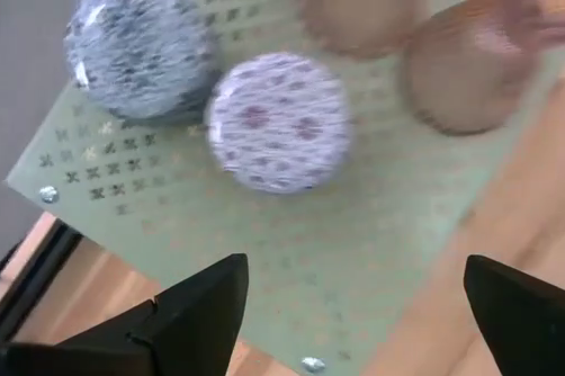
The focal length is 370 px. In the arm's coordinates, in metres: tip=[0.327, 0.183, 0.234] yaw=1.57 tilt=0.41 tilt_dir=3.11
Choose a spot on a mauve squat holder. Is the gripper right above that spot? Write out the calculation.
Mauve squat holder: at (278, 122)
Where the gripper would land: (343, 251)
Error right in the image ≈ -0.029 m
Error up in the image ≈ 0.056 m
Image right, in the arm's axes = (cos(yaw), sin(yaw)) = (cos(1.57), sin(1.57)) = (0.001, 1.000)
Image up, in the arm's axes = (-sin(yaw), cos(yaw)) = (-1.000, 0.001)
Move = error right * image right + error up * image up = -0.029 * (0.001, 1.000) + 0.056 * (-1.000, 0.001) = (-0.056, -0.029) m
Goal = tip + move = (0.327, 0.183) + (-0.056, -0.029) = (0.271, 0.154) m
Length of the move = sqrt((-0.056)^2 + (-0.029)^2) = 0.063 m
Lined up (within 0.02 m)? 0.063 >= 0.02, so no
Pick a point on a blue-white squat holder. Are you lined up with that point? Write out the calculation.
Blue-white squat holder: at (143, 56)
Where the gripper would land: (343, 251)
Error right in the image ≈ -0.088 m
Error up in the image ≈ 0.086 m
Image right, in the arm's axes = (cos(yaw), sin(yaw)) = (cos(1.57), sin(1.57)) = (0.001, 1.000)
Image up, in the arm's axes = (-sin(yaw), cos(yaw)) = (-1.000, 0.001)
Move = error right * image right + error up * image up = -0.088 * (0.001, 1.000) + 0.086 * (-1.000, 0.001) = (-0.086, -0.088) m
Goal = tip + move = (0.327, 0.183) + (-0.086, -0.088) = (0.241, 0.095) m
Length of the move = sqrt((-0.086)^2 + (-0.088)^2) = 0.123 m
Lined up (within 0.02 m)? 0.123 >= 0.02, so no
